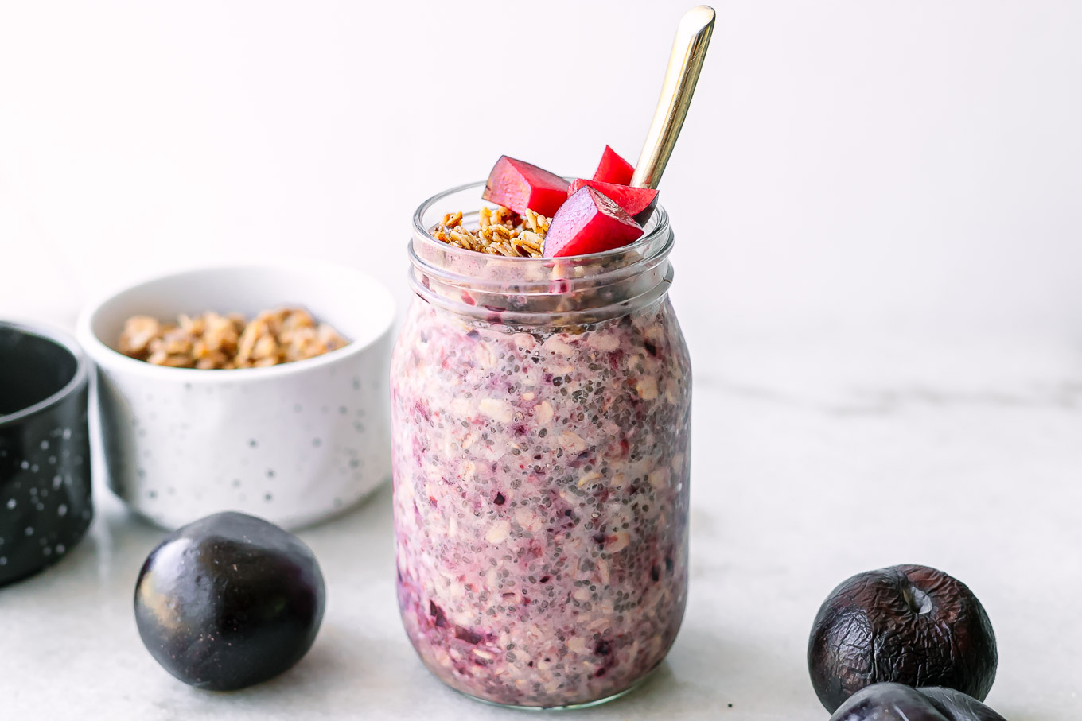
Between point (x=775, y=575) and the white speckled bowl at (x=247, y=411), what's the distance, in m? 0.179 metres
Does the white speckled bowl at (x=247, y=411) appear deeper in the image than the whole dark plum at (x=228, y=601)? Yes
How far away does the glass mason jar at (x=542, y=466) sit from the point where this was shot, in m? 0.460 metres
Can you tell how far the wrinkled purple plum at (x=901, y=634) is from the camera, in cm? 46.7 centimetres
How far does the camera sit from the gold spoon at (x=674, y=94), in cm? 46.1 centimetres
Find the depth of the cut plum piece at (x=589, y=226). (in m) 0.446 metres
